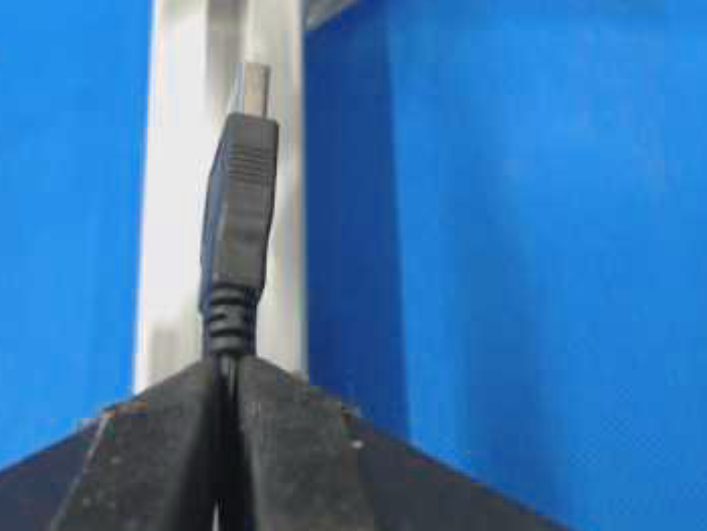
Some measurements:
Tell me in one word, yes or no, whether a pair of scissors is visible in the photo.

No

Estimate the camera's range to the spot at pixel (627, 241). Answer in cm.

27.8 cm.

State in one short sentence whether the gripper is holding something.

Yes, the gripper is holding a black cable connector.

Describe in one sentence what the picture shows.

A dark gripper holds a black cable connector with a metal tip in front of a pale metallic bar on a bright blue surface.

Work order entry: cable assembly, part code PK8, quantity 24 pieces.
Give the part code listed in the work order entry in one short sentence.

The part code is PK8.

